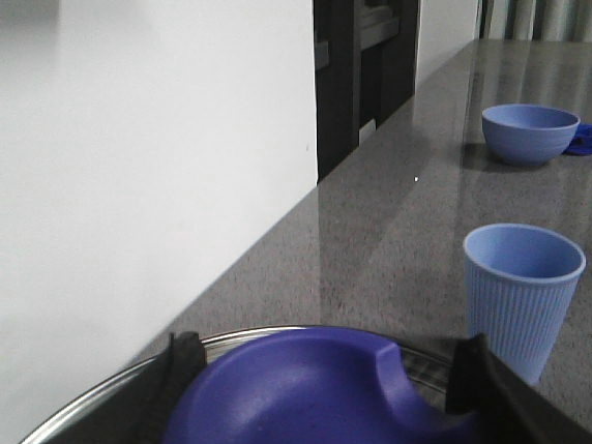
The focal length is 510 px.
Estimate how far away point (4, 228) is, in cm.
29.4
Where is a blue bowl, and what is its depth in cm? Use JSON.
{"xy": [529, 134], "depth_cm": 74.5}
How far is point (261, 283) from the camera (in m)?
0.521
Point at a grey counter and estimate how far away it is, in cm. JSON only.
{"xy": [383, 228], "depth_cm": 62.9}
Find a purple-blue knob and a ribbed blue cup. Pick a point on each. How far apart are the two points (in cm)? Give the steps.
Purple-blue knob: at (312, 423), depth ≈ 10.2 cm
Ribbed blue cup: at (521, 295), depth ≈ 34.2 cm
Gap across the image ≈ 13.0 cm
Depth gap = 34.2 - 10.2 = 24.0 cm
Total distance = √(gap across the image² + depth gap²) = √(13.0² + 24.0²) = 27.3 cm
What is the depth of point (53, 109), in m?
0.311
